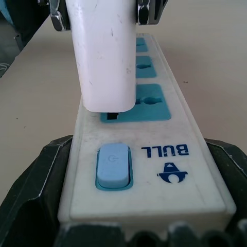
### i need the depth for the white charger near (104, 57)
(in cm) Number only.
7

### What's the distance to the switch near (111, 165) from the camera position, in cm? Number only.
7

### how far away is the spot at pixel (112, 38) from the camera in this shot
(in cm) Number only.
7

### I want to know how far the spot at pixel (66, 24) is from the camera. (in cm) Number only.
7

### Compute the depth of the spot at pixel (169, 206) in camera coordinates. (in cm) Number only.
6

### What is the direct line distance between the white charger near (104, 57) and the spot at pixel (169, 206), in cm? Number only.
5

